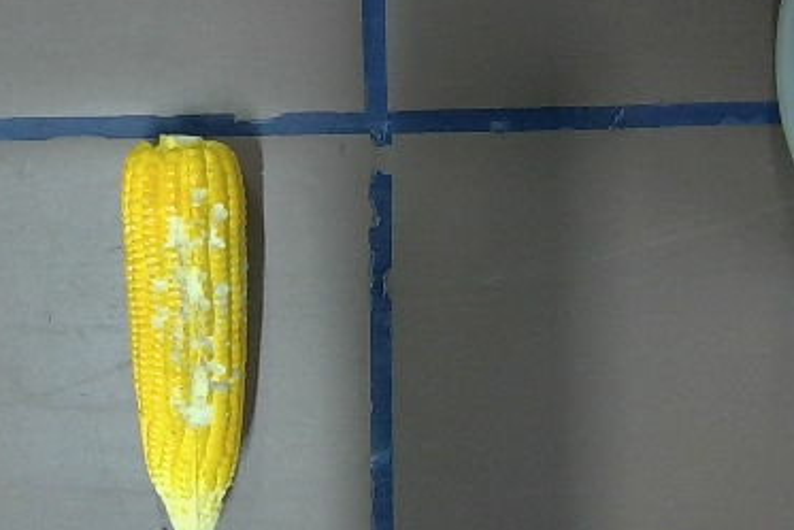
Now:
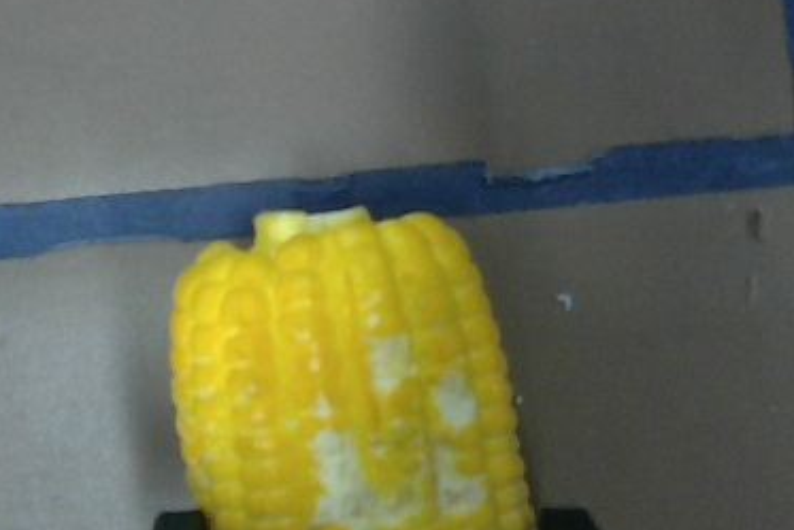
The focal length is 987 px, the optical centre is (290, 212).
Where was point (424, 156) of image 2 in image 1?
[209, 110]
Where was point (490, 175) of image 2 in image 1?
[236, 120]
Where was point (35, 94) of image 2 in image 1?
[46, 71]
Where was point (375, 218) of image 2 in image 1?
[187, 134]
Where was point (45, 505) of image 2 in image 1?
[47, 241]
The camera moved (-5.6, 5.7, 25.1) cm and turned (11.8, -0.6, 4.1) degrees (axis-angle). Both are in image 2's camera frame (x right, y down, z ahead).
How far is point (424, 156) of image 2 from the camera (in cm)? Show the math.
In image 1: (209, 110)
Lens distortion: small
Corrected for the turn = (209, 110) rotated by (-11.8, 0.6, -4.1) degrees = (220, 320)
Parallax in x = 220 − 424 = -204 px
Pixels from centre = 220 − 290 = -70 px
Depth = (focal length × move right − pixels from centre × move ahead) ÷ parallax = (987 × (-5.6) − (-70) × 25.1) ÷ (-204) = (-5527.2 − (-1757)) ÷ (-204) = -3770.2 ÷ (-204) = 18.5 cm
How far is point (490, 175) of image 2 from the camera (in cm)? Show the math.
In image 1: (236, 120)
Lens distortion: small
Corrected for the turn = (236, 120) rotated by (-11.8, 0.6, -4.1) degrees = (247, 328)
Parallax in x = 247 − 490 = -243 px
Pixels from centre = 247 − 290 = -43 px
Depth = (focal length × move right − pixels from centre × move ahead) ÷ parallax = (987 × (-5.6) − (-43) × 25.1) ÷ (-243) = (-5527.2 − (-1079.3)) ÷ (-243) = -4447.9 ÷ (-243) = 18.3 cm
